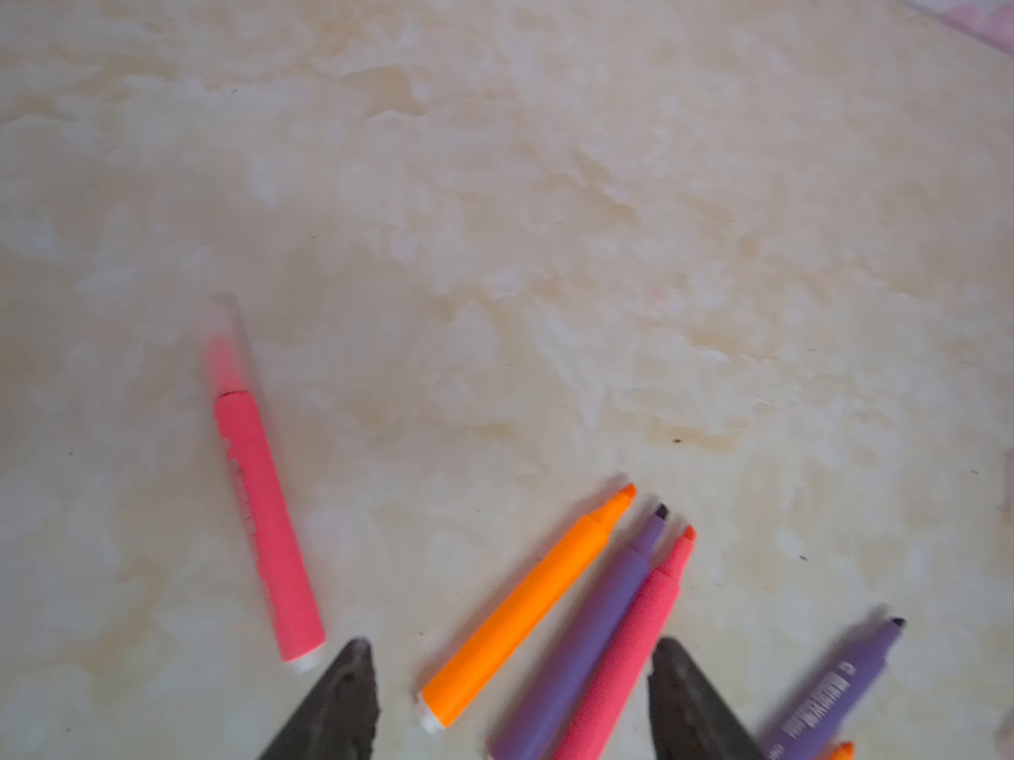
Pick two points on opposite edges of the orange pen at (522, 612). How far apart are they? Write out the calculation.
Physical span ≈ 12.1 cm
Edges: (421, 723), (635, 489)
Span in pixels = √((635 − 421)² + (723 − 489)²) = 317 px
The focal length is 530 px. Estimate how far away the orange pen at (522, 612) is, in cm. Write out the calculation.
Depth = focal length × physical span ÷ span in pixels = 530 × 12.1 ÷ 317 = 20.2 cm
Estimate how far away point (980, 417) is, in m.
0.315
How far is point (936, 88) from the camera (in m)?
0.384
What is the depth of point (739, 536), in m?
0.257
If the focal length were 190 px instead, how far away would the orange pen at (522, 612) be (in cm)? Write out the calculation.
Depth = focal length × physical span ÷ span in pixels = 190 × 12.1 ÷ 317 = 7.3 cm
